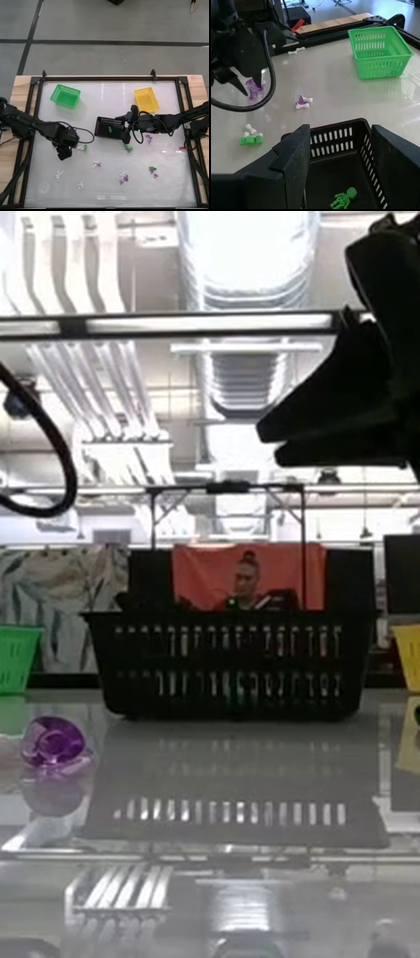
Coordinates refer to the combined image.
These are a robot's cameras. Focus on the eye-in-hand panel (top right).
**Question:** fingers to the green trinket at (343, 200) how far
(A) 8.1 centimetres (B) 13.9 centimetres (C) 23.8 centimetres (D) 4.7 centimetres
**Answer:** (B)

